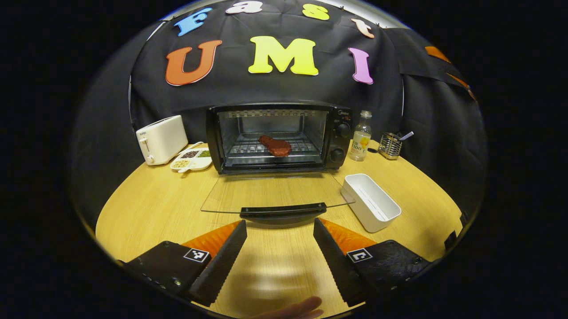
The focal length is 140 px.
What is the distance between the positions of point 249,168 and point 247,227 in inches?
6.41

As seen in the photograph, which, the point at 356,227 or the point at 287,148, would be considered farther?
the point at 287,148

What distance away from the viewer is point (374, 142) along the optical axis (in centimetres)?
60.6

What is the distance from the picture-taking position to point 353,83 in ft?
1.877

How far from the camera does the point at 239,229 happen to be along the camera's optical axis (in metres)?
0.120

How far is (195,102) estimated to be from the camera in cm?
49.0

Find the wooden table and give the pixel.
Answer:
[146, 208]

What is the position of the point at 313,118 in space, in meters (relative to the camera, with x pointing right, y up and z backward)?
(0.088, 0.140, -0.379)

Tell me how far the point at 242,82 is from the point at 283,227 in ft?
2.033

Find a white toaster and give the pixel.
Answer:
(161,138)

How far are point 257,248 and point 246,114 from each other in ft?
0.916

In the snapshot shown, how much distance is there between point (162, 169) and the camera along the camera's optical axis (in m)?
0.349

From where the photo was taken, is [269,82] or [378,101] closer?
[269,82]

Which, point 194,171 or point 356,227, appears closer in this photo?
point 356,227

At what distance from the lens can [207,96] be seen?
0.495m

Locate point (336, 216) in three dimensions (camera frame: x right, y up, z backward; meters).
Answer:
(0.101, -0.115, -0.233)

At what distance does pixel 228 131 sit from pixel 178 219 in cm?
26.9

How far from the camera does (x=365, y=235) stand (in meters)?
0.183

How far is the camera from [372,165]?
1.329ft
